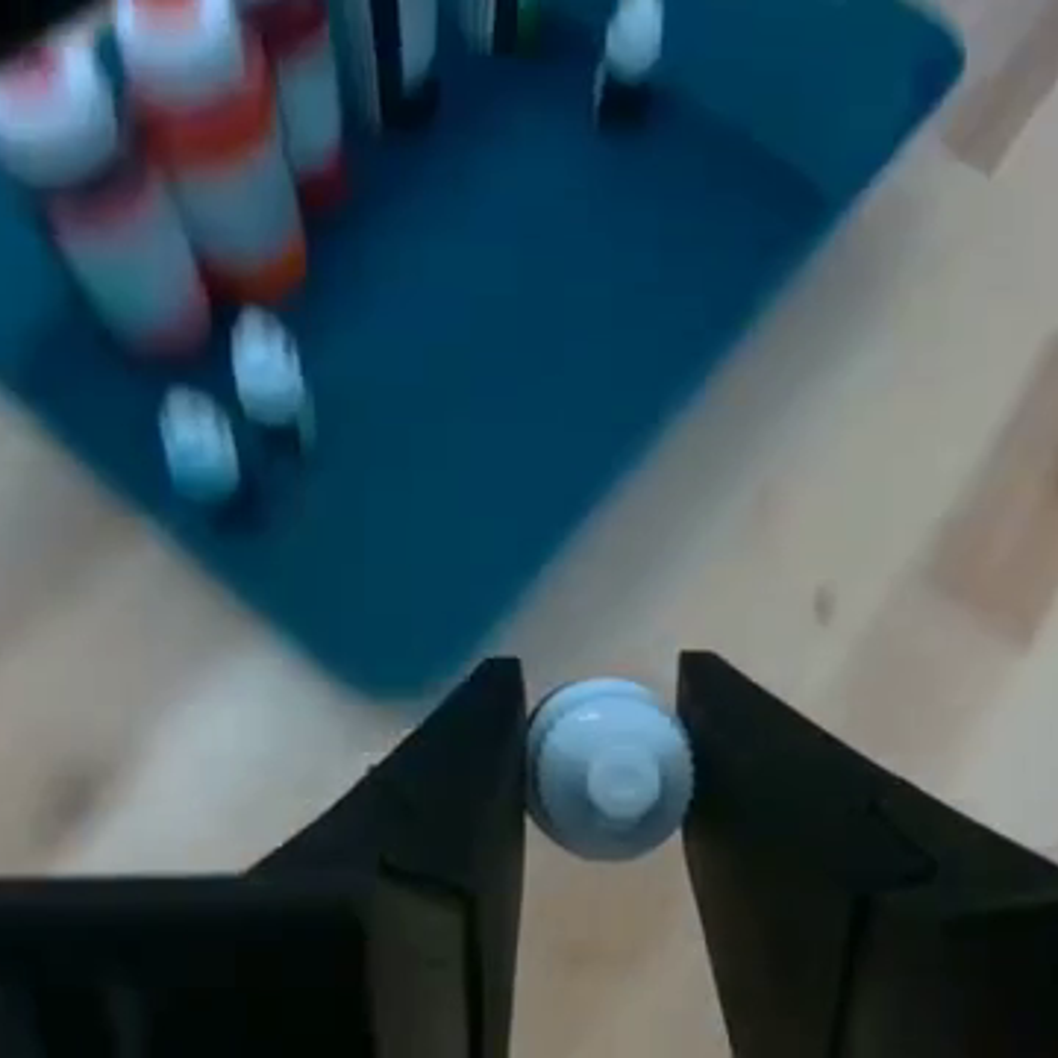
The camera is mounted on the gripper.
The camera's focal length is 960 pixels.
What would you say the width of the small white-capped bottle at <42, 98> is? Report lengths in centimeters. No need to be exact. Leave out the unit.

3

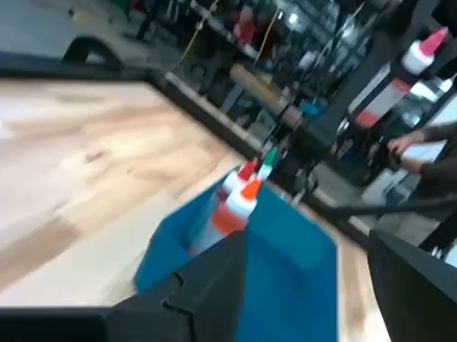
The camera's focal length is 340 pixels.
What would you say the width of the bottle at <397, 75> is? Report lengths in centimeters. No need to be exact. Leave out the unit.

3

